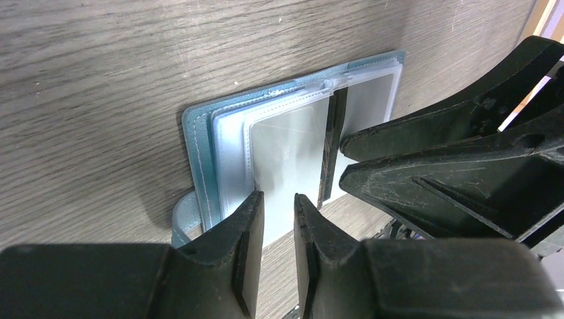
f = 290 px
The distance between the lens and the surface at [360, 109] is 18.2 centimetres.
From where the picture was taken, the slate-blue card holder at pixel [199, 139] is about 12.0 centimetres away.
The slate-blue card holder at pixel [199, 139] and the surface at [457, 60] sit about 27.1 centimetres from each other.
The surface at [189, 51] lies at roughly 10.3 centimetres from the camera.
